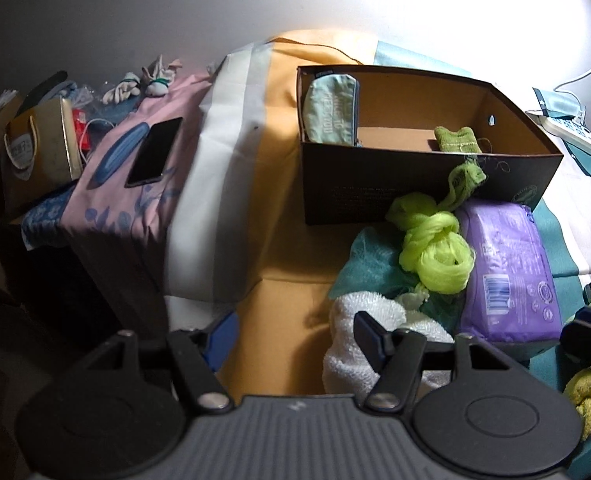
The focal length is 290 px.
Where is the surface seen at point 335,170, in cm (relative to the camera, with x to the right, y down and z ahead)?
(3.6, -6.3, 25.4)

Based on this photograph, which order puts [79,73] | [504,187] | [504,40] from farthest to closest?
[79,73] → [504,40] → [504,187]

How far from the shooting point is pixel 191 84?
614mm

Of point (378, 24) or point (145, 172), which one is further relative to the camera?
point (378, 24)

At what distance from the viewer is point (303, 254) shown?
0.991 feet

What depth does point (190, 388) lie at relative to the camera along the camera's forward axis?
0.062 m

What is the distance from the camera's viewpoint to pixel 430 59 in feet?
1.648

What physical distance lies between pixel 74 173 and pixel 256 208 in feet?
1.362

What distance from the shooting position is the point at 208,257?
1.104ft

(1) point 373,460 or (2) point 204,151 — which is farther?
(2) point 204,151

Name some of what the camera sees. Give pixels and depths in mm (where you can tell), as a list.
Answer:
- brown cardboard box [369, 189]: 270 mm
- gold gift bag [37, 150]
- white towel [353, 360]: 175 mm
- teal cloth [373, 263]: 247 mm
- small green cloth [457, 140]: 368 mm
- phone [154, 152]: 456 mm

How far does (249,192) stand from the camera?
38.5cm

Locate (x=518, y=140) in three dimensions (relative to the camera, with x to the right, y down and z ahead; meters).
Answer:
(0.324, -0.147, 0.312)

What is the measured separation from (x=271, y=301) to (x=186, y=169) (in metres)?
0.254

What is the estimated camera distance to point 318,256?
0.982 feet

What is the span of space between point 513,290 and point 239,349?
9.67 inches

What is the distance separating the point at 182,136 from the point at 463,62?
64.6 cm

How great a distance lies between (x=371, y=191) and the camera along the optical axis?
0.272 meters
